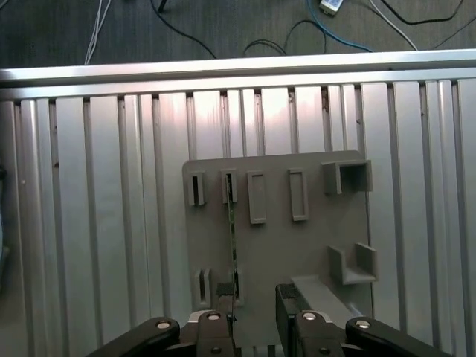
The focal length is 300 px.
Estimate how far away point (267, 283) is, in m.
0.337
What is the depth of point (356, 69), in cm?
35.1
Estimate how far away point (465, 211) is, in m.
0.350
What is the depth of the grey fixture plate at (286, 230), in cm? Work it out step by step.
Physical span ≈ 20.7 cm
Opposite edges: (189, 255), (367, 244)
Span in pixels = sqrt((367 - 189)^2 + (255 - 244)^2) = 178 px
Depth = focal length * physical span / span in pixels = 300 * 20.7 / 178 = 34.9 cm
